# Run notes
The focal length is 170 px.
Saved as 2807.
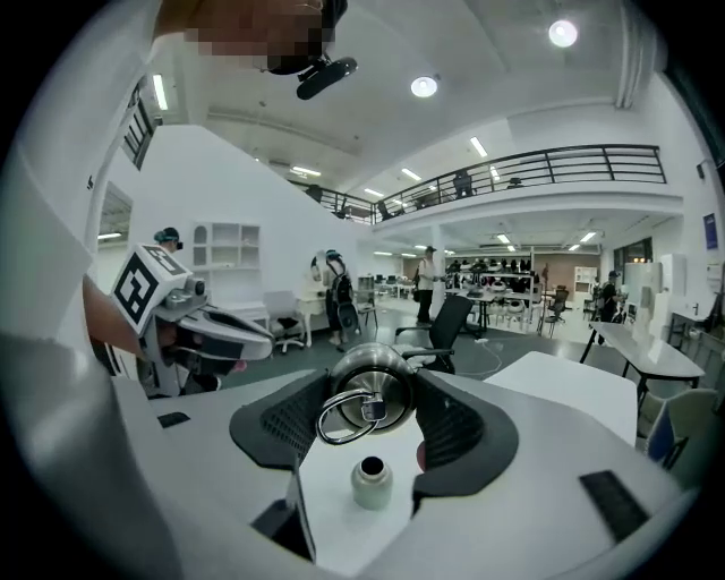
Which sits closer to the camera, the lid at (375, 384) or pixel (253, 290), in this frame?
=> The lid at (375, 384)
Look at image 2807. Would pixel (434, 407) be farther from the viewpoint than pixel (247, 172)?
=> No
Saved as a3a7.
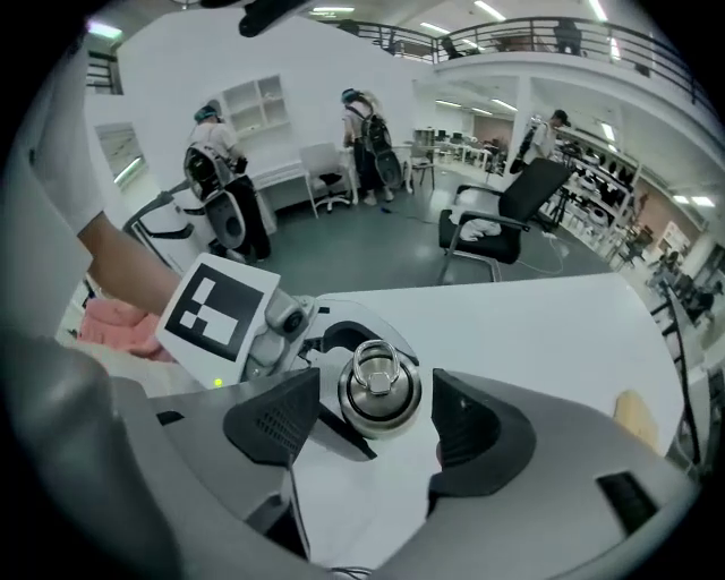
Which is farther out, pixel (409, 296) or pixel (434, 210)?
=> Pixel (434, 210)
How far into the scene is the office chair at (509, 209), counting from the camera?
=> 2.9 ft
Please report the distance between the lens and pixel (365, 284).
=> 5.2 ft
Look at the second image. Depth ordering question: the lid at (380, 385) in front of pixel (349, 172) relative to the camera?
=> Yes
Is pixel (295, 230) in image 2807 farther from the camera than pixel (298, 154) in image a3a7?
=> Yes
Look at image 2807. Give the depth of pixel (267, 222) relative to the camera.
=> 8.2 ft
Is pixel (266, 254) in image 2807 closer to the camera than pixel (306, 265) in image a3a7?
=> No
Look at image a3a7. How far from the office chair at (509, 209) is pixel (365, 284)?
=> 4.2 ft
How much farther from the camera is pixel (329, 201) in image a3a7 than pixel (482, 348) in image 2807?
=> 1.9 ft
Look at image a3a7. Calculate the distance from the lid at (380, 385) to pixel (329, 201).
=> 9.6 ft
